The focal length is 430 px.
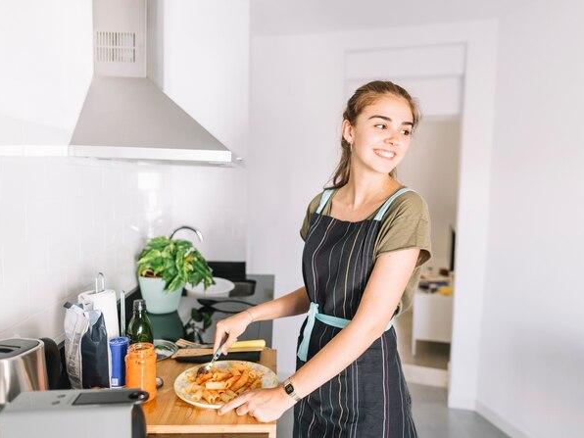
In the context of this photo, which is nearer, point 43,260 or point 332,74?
point 43,260

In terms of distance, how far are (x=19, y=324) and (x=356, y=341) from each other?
0.91 meters

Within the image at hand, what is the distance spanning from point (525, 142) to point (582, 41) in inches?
21.8

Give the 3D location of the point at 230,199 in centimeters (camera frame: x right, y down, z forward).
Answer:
(-40, -13, 281)

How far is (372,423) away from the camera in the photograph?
107cm

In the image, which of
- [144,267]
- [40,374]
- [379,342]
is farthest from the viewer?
[144,267]

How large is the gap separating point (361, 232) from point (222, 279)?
151 centimetres

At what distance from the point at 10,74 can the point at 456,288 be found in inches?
103

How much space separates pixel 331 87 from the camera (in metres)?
2.96

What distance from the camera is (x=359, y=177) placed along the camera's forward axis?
119cm

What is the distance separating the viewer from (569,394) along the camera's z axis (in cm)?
219

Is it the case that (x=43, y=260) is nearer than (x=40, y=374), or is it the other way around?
(x=40, y=374)

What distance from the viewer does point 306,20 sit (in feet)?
8.93

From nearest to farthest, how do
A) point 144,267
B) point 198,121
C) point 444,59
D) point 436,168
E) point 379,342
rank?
point 379,342, point 198,121, point 144,267, point 444,59, point 436,168

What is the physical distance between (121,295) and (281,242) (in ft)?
6.30

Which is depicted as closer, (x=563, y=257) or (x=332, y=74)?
(x=563, y=257)

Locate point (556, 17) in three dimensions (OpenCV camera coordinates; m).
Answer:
(1.38, -1.05, 2.26)

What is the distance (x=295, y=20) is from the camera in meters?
2.72

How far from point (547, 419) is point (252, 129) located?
2.51m

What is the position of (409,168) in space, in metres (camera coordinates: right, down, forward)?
(1.37, -0.60, 5.03)

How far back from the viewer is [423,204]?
1.05 m

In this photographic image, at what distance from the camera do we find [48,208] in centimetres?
128

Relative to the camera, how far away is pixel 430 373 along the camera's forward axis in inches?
127
